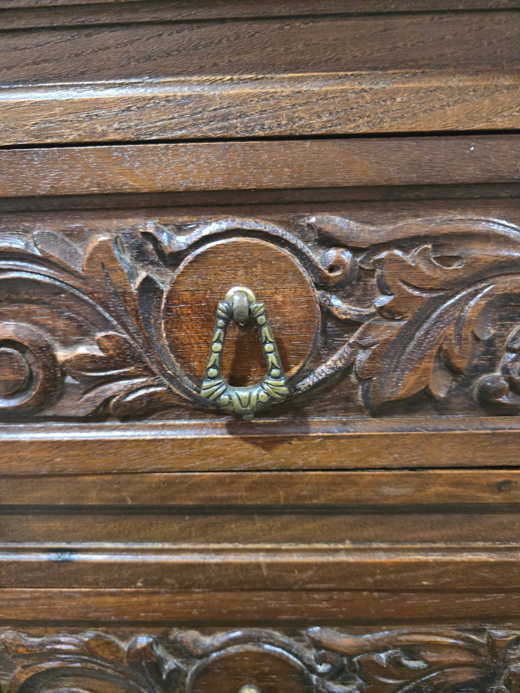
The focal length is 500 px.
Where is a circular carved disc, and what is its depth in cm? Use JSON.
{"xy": [266, 288], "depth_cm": 23.0}
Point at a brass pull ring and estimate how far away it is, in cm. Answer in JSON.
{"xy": [274, 375], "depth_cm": 22.1}
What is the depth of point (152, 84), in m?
0.219
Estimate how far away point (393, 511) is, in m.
0.252
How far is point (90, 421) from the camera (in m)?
0.251
